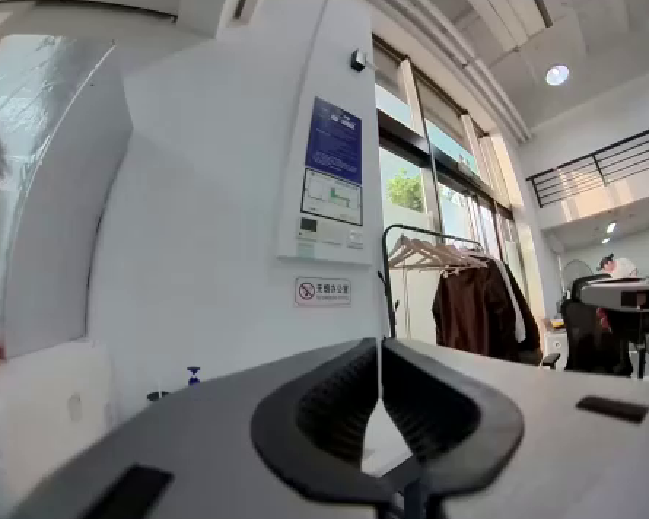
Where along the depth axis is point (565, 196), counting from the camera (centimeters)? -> 277.0 cm
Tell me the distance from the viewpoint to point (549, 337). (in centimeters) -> 165.5 cm
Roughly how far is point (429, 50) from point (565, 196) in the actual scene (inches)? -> 160.6 in
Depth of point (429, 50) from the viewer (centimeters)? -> 212.7 cm
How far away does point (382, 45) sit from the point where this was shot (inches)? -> 88.2 in
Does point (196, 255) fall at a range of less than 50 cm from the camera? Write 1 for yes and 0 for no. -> 0
